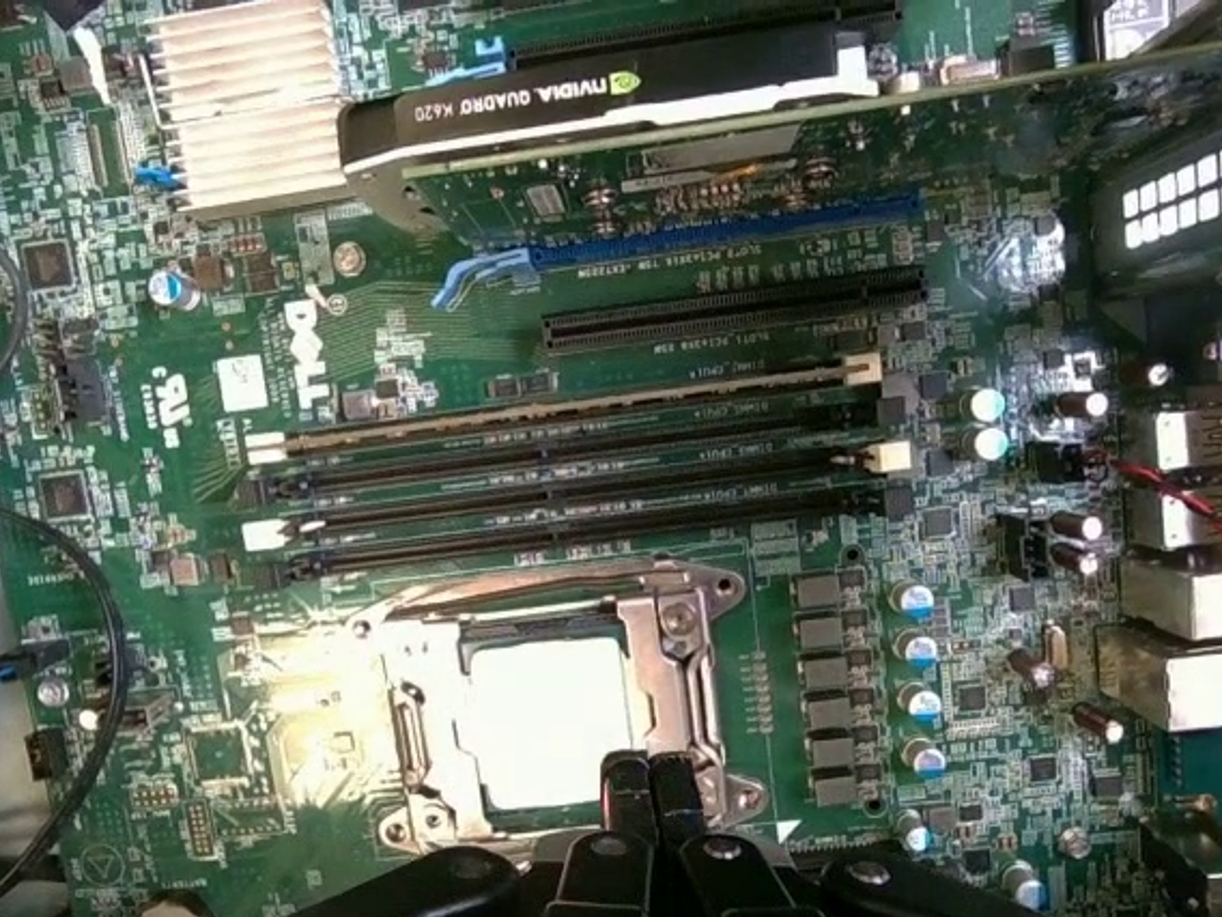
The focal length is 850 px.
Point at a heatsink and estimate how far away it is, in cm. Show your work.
Location: (246, 74)
Edge pixels: (164, 123), (338, 94)
Size in the image = √((338 - 164)² + (123 - 94)²) = 176 px
Actual size ≈ 4.2 cm
Distance from the camera = focal length · actual size / size in the image = 850 · 4.2 / 176 = 20.3 cm
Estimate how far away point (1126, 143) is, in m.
0.169
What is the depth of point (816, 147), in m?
0.147
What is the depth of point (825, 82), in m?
0.133
